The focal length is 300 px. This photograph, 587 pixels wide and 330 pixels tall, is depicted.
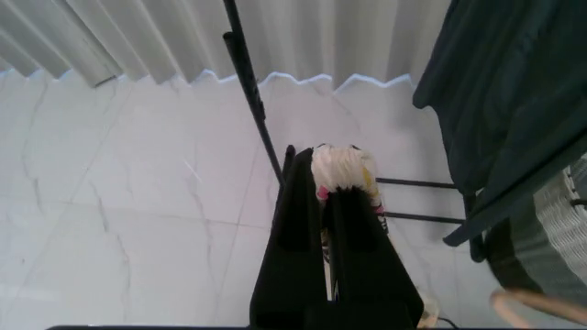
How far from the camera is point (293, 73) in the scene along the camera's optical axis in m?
1.472

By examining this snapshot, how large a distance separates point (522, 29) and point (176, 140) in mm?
1311

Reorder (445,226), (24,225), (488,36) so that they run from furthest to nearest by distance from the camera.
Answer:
(24,225) > (445,226) > (488,36)

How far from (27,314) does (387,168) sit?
1.466 m

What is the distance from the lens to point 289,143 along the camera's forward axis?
1332mm

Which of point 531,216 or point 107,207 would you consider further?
point 107,207

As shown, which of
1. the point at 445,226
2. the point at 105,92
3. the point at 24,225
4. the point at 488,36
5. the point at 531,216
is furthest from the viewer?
the point at 105,92

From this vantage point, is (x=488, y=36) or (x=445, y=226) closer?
(x=488, y=36)

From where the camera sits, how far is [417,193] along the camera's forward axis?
3.780 feet

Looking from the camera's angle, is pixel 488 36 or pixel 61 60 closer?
pixel 488 36

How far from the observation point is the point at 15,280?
1142mm

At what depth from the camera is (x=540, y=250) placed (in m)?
0.745

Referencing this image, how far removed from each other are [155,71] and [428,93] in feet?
4.456

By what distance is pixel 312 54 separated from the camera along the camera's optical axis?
1.373 meters

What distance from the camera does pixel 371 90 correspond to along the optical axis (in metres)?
1.414

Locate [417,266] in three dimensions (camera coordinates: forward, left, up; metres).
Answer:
(1.029, -0.440, -0.343)

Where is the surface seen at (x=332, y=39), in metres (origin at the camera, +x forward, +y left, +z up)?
(1.248, -0.174, 0.542)

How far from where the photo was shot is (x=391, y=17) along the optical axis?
1136mm

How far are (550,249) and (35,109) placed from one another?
228.1 cm

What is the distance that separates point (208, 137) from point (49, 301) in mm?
873

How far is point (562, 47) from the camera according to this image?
0.433 metres

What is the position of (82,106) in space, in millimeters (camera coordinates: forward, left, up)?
(1578, 1126, 330)

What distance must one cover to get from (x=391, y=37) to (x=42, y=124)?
1783mm
